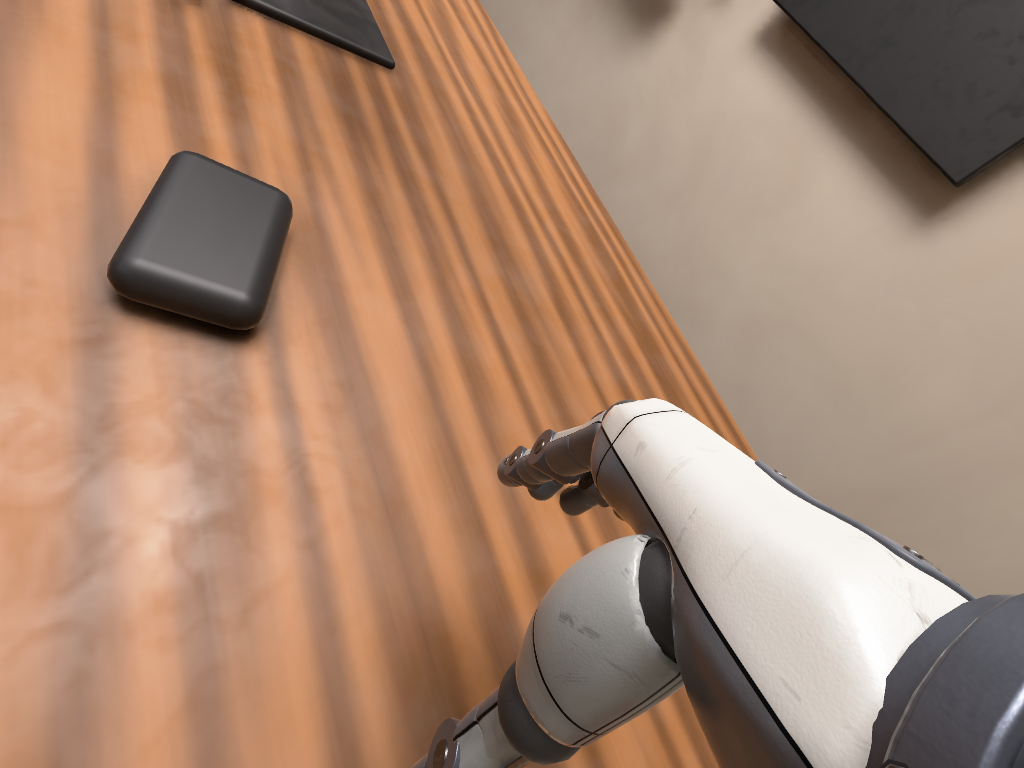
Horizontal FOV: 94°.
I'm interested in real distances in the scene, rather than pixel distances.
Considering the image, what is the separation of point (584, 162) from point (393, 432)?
1463 millimetres

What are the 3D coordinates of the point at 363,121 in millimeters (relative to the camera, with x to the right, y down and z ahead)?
(-159, -281, 512)

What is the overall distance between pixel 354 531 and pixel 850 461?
1140 mm

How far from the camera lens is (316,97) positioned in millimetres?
485

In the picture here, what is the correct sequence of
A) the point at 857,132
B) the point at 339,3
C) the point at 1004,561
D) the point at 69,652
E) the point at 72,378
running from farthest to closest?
the point at 857,132 → the point at 1004,561 → the point at 339,3 → the point at 72,378 → the point at 69,652

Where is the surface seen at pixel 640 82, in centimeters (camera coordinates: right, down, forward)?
(37.2, -87.3, 138.5)

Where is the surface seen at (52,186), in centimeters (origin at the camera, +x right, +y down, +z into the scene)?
(-27.3, -11.7, 28.4)

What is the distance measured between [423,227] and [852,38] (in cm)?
105.9

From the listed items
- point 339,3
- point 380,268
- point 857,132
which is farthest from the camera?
point 857,132

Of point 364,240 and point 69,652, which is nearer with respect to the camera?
point 69,652

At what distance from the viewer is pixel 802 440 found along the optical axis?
1.119 m

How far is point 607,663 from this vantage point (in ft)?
0.294

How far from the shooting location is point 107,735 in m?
0.186

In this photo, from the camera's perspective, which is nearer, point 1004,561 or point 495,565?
point 495,565

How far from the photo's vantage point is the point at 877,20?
930 millimetres

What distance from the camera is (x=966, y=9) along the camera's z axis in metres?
0.839

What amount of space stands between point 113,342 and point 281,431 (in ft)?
0.318

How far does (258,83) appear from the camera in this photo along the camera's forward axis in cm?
44.4

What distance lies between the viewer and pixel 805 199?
1.091 meters

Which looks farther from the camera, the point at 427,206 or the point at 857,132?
the point at 857,132

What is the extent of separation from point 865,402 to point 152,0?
1.289 meters

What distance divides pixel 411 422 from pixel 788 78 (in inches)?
50.16

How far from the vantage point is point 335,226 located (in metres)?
0.404
